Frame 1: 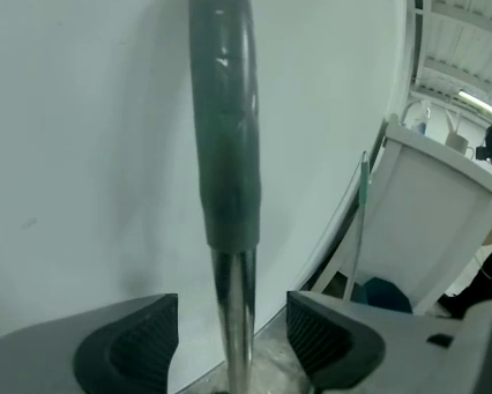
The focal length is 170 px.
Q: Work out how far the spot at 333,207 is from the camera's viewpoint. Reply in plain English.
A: Seen from the camera, the spot at 333,207 lies at a depth of 39 cm.
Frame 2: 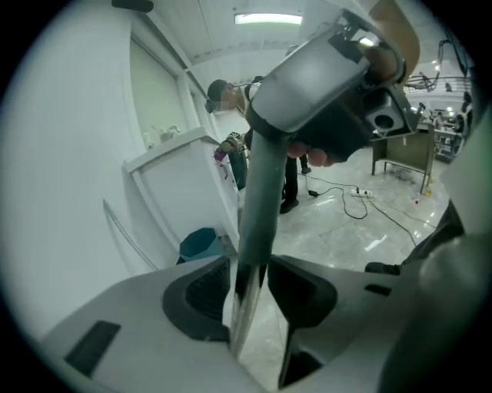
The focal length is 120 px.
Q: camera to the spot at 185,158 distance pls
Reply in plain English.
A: Looking through the camera, the spot at 185,158 is about 53 cm away.
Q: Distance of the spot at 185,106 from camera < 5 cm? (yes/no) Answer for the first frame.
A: No.
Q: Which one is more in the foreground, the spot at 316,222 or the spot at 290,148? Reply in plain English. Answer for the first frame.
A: Of the spot at 316,222 and the spot at 290,148, nearest the camera position is the spot at 290,148.
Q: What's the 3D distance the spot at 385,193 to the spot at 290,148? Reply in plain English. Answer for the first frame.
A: The segment joining the spot at 385,193 and the spot at 290,148 has a length of 63 cm.
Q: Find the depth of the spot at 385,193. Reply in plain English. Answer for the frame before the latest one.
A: The depth of the spot at 385,193 is 56 cm.
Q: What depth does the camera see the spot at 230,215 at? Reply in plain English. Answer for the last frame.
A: The distance between the camera and the spot at 230,215 comes out to 70 cm.
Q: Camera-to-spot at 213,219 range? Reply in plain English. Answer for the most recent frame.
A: From where the picture was taken, the spot at 213,219 is about 68 cm away.
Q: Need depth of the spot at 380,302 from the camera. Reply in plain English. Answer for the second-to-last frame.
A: The spot at 380,302 has a depth from the camera of 56 cm.
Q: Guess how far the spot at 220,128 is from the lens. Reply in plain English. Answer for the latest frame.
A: From where the picture was taken, the spot at 220,128 is about 441 cm away.
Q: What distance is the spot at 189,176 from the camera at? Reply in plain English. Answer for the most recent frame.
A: The camera sees the spot at 189,176 at a depth of 57 cm.
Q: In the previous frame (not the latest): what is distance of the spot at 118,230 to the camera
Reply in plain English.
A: The depth at the spot at 118,230 is 7 cm.
